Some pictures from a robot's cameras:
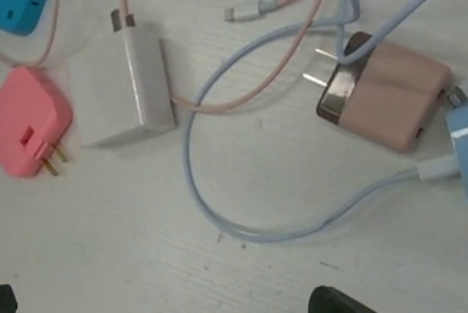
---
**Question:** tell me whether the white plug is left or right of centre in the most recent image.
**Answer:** left

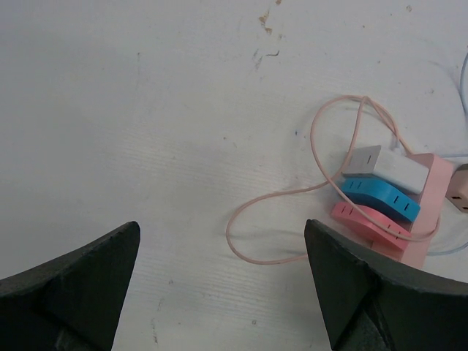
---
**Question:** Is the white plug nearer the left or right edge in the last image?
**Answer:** right

